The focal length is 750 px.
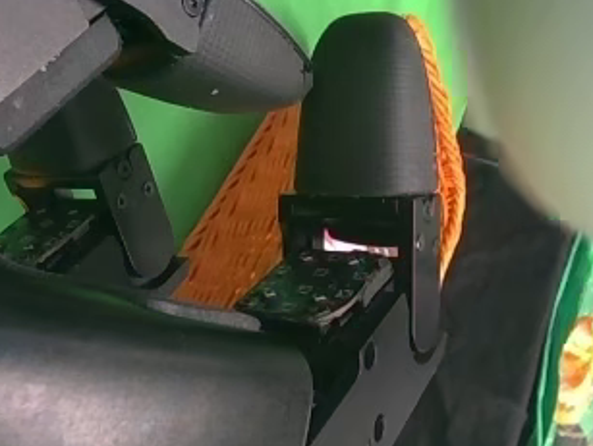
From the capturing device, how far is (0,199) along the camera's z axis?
29.6 centimetres

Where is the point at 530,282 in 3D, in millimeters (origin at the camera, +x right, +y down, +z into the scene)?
(309, 79, 988)

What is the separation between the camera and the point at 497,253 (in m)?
1.02

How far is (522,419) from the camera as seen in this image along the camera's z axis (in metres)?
0.89

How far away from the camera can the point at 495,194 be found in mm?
1080

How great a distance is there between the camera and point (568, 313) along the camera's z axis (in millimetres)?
988

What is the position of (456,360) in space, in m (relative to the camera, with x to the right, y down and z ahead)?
(0.200, 0.170, 0.936)

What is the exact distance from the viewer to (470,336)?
0.95m

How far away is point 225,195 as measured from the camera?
0.41 metres

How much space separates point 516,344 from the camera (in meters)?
0.94

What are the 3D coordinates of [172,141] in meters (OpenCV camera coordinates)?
(-0.062, -0.042, 0.383)

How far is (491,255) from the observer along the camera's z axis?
40.32 inches

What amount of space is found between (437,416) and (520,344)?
140 mm
